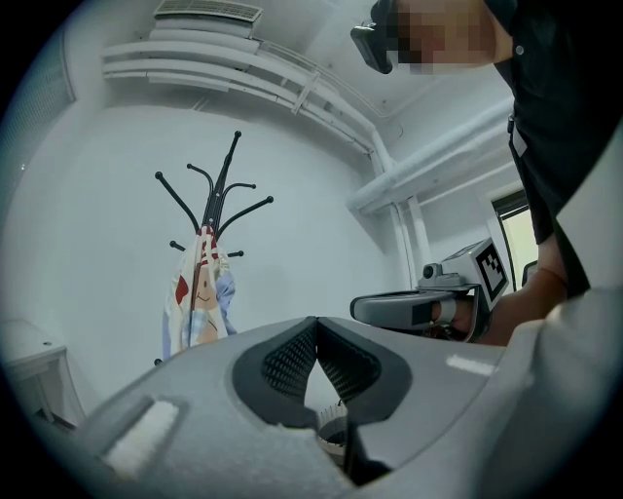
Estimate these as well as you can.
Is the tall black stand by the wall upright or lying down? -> Upright
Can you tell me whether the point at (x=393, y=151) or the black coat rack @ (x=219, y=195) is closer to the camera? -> the black coat rack @ (x=219, y=195)
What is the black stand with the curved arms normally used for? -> Hanging coats and clothes
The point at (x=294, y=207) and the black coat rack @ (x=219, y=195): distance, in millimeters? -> 692 millimetres
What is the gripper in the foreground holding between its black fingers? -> Nothing clearly visible
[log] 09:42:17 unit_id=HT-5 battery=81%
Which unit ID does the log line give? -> The log line gives the unit ID as HT-5.
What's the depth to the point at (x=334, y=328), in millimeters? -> 89 millimetres
